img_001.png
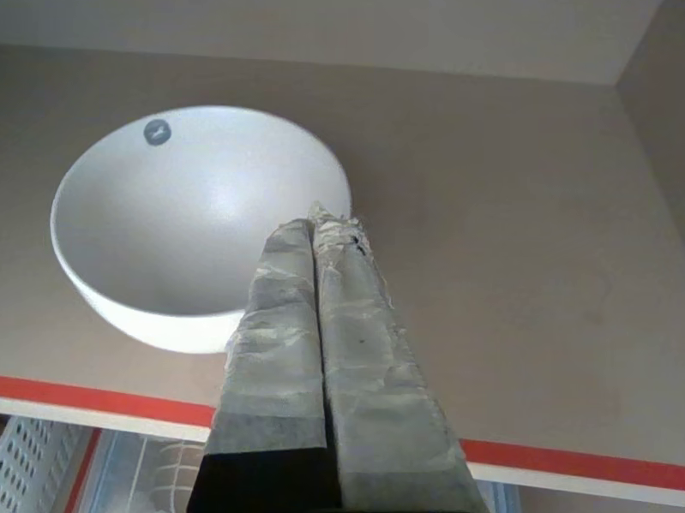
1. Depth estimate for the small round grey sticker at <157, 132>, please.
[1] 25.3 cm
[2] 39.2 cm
1
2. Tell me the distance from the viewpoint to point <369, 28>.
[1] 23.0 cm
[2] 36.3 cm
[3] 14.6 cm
2
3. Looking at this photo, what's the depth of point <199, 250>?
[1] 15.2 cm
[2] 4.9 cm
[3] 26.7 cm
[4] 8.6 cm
3
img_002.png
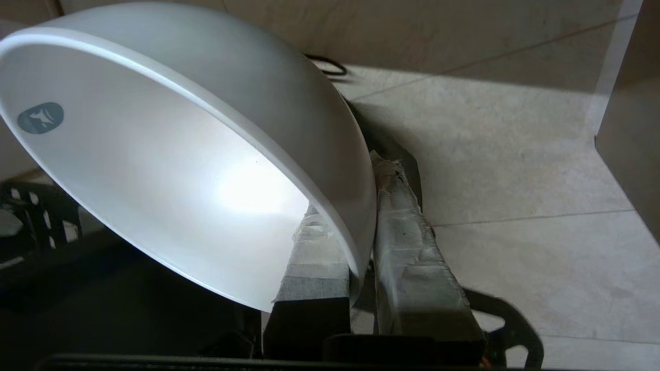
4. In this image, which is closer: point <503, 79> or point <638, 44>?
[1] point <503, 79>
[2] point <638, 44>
2
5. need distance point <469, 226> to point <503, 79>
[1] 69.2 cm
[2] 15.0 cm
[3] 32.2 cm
3
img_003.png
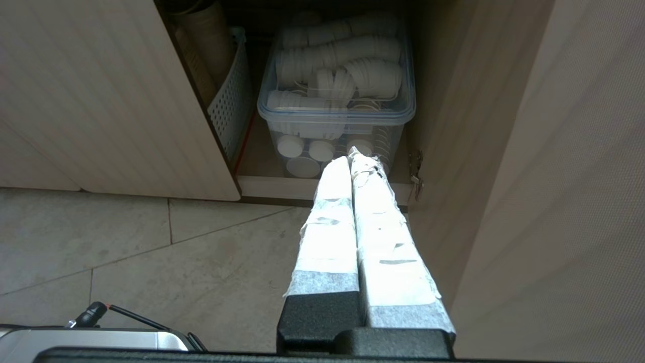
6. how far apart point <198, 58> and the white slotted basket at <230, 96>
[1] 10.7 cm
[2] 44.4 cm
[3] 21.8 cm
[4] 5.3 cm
1
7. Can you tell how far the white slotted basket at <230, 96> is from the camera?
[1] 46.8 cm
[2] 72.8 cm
2
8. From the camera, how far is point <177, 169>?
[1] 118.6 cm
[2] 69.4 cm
2
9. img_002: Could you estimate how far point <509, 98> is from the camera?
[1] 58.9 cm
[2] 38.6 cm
1
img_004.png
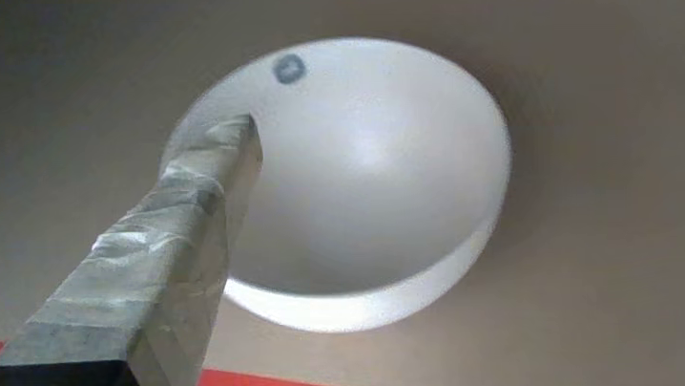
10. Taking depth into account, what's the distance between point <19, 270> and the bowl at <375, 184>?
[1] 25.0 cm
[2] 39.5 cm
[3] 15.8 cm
3
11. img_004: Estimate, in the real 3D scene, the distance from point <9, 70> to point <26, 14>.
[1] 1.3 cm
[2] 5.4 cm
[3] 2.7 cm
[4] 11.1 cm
2
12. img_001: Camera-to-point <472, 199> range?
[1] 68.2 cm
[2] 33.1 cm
2
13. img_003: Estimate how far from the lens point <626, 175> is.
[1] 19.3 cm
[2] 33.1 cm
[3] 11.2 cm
1
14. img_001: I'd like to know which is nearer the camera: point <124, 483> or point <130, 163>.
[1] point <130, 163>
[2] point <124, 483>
1
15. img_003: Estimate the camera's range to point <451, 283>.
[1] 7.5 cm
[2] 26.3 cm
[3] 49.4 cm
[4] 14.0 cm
3
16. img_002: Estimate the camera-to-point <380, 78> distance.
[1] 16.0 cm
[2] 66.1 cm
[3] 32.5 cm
2
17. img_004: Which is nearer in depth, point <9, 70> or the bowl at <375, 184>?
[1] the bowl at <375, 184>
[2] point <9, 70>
1
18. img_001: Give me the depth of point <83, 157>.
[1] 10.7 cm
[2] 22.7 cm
2
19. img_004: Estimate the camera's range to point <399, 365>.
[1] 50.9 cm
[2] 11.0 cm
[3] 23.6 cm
3
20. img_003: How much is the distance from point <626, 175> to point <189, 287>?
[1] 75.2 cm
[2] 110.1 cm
1
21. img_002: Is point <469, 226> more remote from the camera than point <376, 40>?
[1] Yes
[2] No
1
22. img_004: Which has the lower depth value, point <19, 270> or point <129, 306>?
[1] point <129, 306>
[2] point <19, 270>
1
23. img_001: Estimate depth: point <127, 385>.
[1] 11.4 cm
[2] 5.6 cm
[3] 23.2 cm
3
